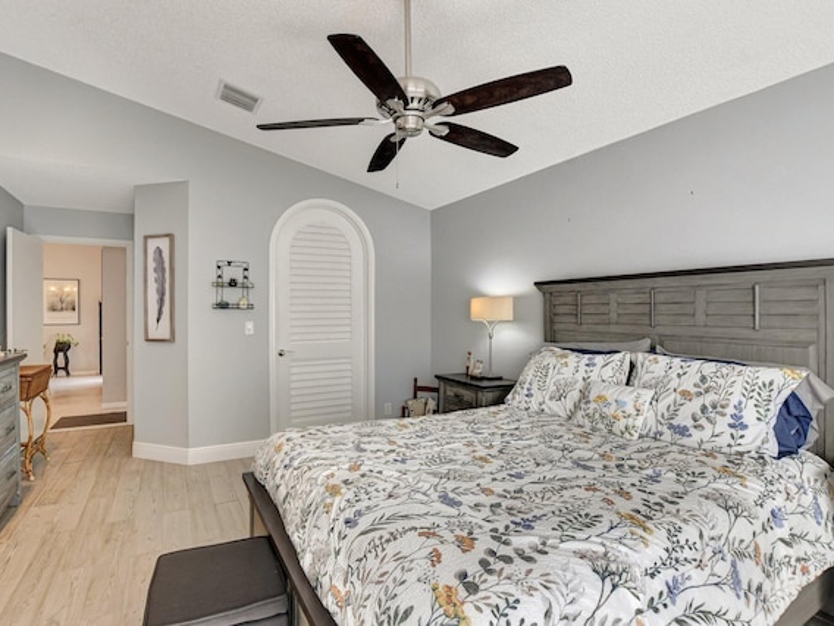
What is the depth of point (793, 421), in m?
2.07
